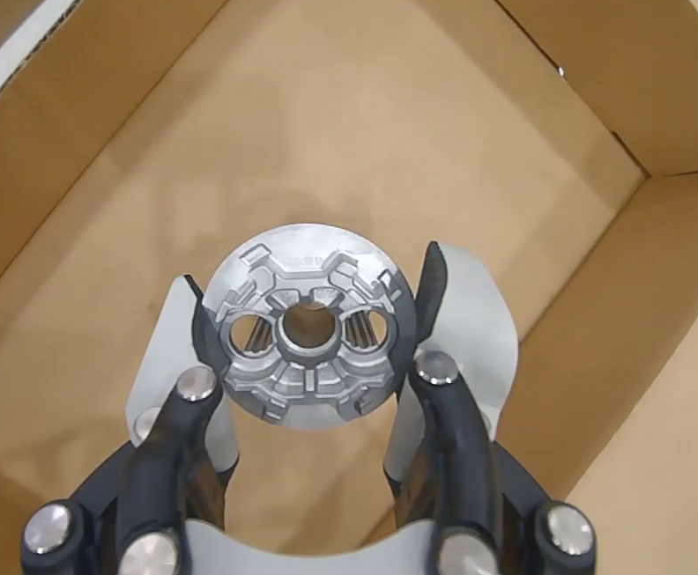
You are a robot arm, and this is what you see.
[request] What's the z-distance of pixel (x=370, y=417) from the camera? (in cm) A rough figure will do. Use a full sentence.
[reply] Looking through the camera, pixel (x=370, y=417) is about 21 centimetres away.
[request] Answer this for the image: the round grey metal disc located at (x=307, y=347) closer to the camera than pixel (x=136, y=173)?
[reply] yes
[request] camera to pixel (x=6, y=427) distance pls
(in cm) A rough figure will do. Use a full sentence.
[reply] The distance between the lens and pixel (x=6, y=427) is 17 centimetres.
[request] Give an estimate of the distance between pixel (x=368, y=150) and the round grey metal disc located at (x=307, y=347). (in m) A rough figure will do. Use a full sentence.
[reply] The estimated distance from the round grey metal disc located at (x=307, y=347) to pixel (x=368, y=150) is 0.12 metres.
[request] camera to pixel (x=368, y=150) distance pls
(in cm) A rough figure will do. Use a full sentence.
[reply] The depth of pixel (x=368, y=150) is 20 centimetres.
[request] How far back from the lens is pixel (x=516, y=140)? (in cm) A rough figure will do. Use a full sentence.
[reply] Pixel (x=516, y=140) lies at roughly 21 centimetres from the camera.
